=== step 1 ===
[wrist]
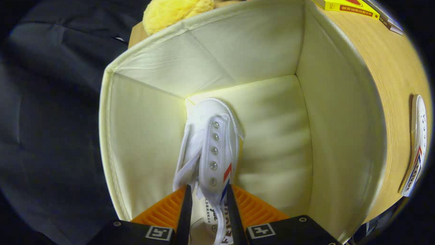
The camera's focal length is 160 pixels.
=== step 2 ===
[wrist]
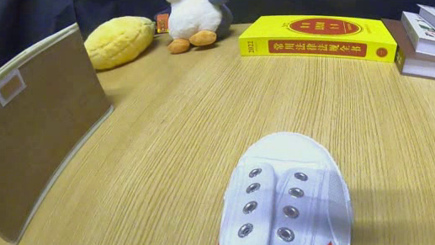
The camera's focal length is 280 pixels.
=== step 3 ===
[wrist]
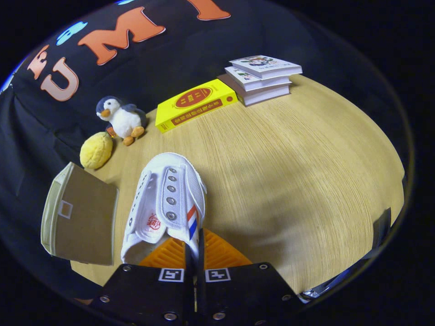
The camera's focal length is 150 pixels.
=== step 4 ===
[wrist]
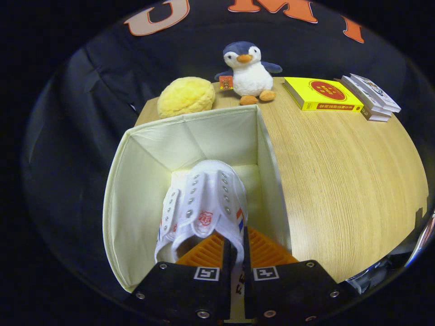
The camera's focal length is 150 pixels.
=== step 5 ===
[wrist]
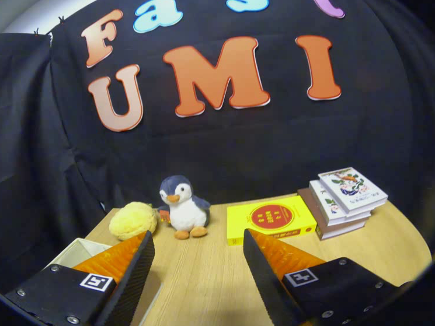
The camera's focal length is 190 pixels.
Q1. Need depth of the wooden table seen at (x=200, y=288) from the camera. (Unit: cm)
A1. About 35.9 cm

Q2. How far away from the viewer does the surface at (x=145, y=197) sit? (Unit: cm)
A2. About 95.3 cm

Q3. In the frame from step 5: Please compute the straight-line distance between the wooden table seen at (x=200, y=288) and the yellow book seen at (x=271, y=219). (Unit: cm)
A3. About 29.8 cm

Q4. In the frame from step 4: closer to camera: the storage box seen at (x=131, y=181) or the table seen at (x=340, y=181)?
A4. The storage box

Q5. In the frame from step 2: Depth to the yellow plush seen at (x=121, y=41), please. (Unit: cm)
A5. About 55.1 cm

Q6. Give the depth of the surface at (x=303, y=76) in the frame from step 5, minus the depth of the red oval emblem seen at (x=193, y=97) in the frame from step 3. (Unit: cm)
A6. 15.9 cm

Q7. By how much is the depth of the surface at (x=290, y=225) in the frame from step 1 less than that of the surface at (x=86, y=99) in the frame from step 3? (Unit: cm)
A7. 45.2 cm

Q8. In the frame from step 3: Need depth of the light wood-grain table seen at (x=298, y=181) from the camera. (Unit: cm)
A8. About 22.7 cm

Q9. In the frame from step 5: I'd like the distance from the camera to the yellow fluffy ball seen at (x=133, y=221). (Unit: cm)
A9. About 51.9 cm

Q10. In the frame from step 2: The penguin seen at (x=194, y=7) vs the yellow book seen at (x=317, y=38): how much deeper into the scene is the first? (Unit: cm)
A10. About 10.7 cm

